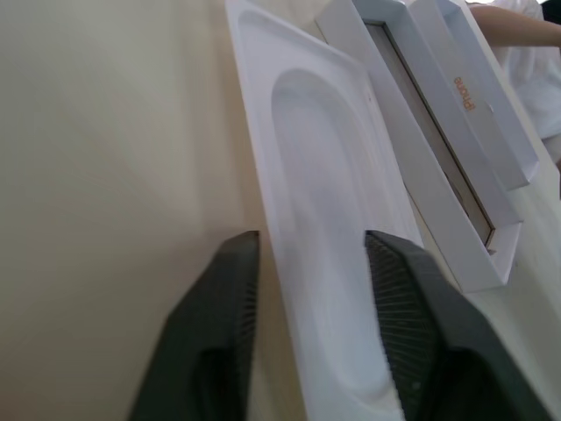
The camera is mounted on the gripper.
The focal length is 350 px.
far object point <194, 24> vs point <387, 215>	point <387, 215>
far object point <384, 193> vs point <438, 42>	point <438, 42>
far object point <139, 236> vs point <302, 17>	point <302, 17>
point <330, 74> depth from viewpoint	18 centimetres
